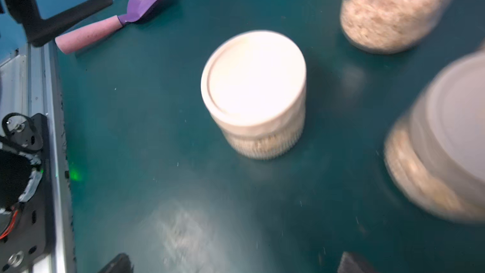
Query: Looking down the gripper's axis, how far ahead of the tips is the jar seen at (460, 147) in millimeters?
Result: The jar seen at (460, 147): 36 mm.
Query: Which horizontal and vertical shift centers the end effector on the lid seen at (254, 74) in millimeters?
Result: The offset is 17 mm to the right and 59 mm up.
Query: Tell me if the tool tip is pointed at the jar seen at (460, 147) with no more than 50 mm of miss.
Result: no
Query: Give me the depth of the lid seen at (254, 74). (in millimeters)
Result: Estimated at 163 mm.
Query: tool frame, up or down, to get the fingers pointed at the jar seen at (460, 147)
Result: To aim directly at the jar seen at (460, 147), the end effector must shift, in its own frame, up.
